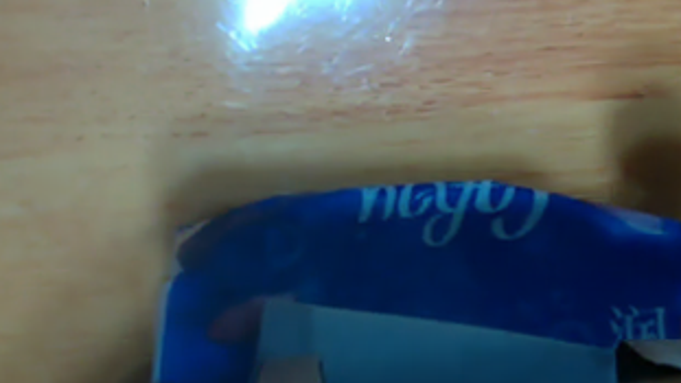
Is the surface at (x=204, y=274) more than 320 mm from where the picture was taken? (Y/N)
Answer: N.
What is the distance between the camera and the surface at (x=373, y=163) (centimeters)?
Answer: I'd estimate 25.3 cm.
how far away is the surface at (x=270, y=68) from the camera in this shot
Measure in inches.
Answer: Close to 9.8 in.
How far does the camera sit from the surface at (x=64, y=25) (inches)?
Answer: Roughly 9.6 in.
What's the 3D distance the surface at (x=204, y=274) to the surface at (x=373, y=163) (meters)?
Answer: Estimated: 0.066 m.
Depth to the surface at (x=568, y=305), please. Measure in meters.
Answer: The surface at (x=568, y=305) sits about 0.221 m away.
